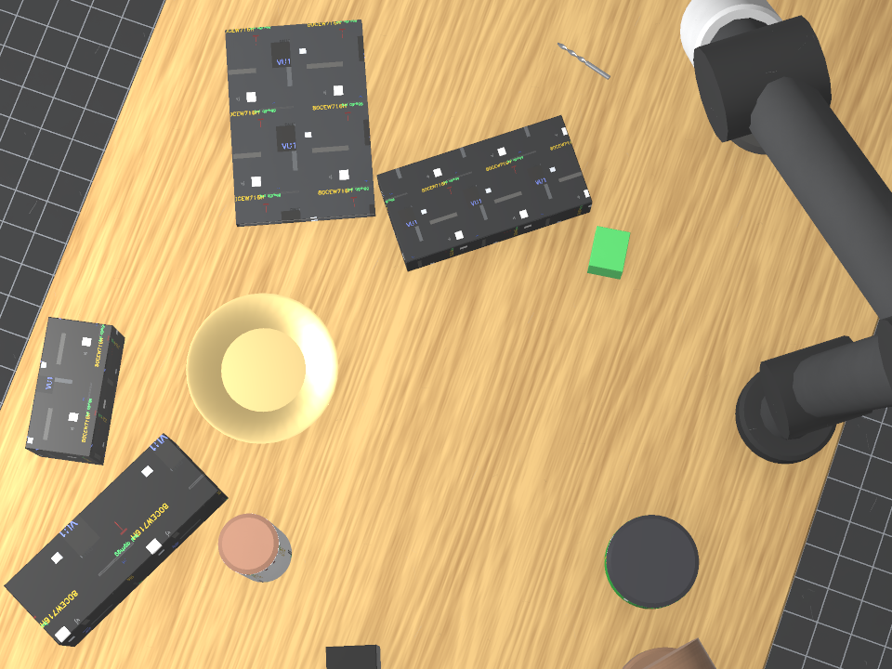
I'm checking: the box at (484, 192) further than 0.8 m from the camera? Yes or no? Yes.
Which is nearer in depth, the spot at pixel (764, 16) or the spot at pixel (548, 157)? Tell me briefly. Looks like the spot at pixel (764, 16).
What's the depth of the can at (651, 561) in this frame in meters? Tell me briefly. Approximately 1.79 m.
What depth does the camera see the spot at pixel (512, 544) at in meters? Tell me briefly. That's 1.83 m.
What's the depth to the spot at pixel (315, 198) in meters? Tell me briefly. It's about 1.88 m away.
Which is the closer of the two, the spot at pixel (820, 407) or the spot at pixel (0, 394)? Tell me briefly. The spot at pixel (820, 407) is in front.
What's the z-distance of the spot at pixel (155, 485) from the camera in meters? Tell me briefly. 1.77 m, roughly.
